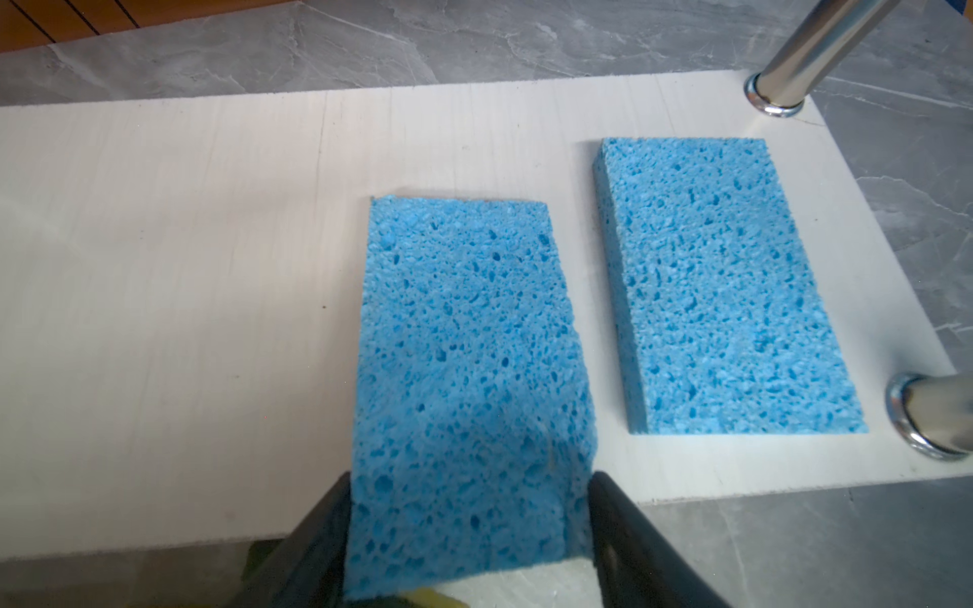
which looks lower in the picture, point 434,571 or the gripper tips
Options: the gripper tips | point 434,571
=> point 434,571
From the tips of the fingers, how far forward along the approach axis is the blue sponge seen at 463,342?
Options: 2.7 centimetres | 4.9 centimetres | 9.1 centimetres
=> 2.7 centimetres
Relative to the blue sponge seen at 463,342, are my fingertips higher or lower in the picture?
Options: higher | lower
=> lower
